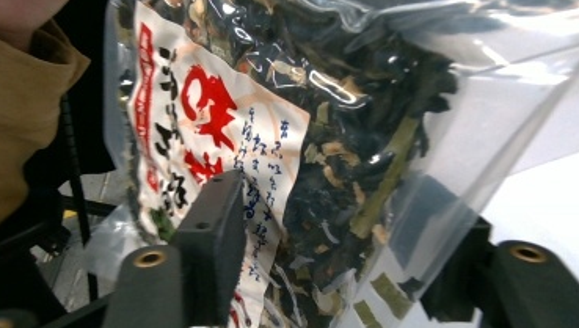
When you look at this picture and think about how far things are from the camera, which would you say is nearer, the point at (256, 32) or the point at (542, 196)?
the point at (256, 32)
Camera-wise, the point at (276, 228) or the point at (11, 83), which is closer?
the point at (276, 228)
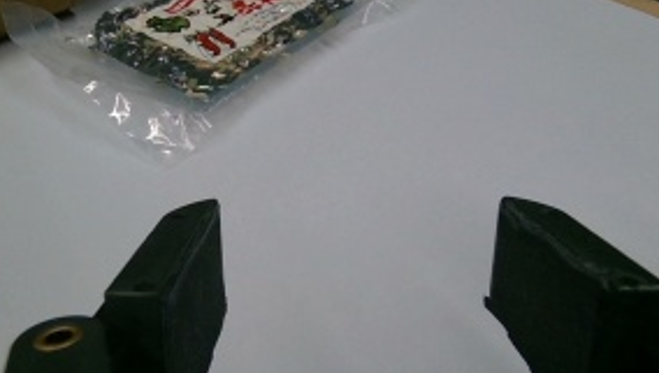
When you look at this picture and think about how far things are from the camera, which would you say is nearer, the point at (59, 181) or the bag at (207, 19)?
the point at (59, 181)
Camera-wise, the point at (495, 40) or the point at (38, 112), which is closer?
the point at (38, 112)
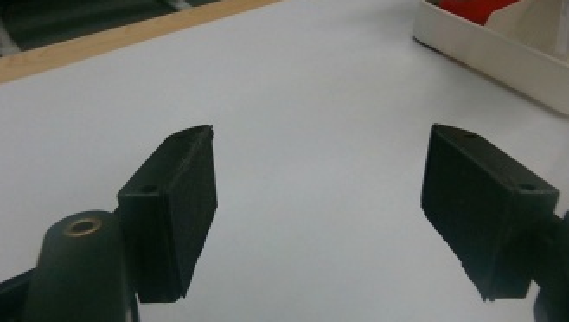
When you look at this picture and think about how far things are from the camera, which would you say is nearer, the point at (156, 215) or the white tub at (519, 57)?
the point at (156, 215)
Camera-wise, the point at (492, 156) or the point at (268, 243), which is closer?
the point at (492, 156)
